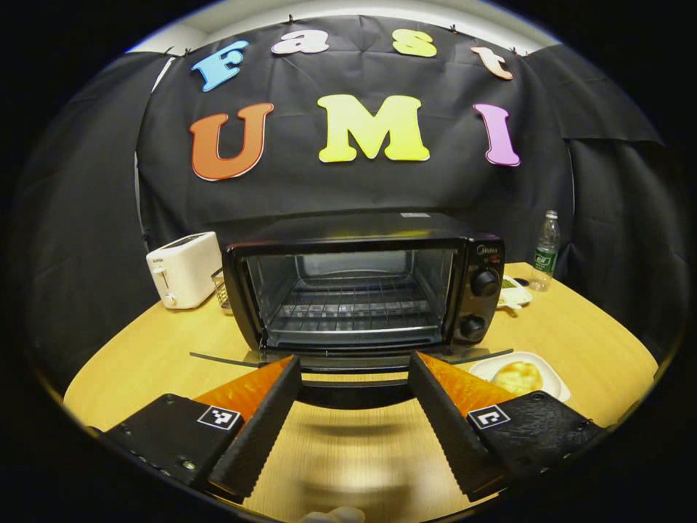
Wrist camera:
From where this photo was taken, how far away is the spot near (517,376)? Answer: ~0.186 m.
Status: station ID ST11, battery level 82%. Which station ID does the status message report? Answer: ST11
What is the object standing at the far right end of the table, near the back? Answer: A clear plastic bottle
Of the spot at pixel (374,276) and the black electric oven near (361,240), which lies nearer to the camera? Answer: The black electric oven near (361,240).
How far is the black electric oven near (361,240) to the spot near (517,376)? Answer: ~0.261 m.
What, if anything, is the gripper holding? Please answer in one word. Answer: Nothing
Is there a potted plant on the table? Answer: No, there is no potted plant on the table.
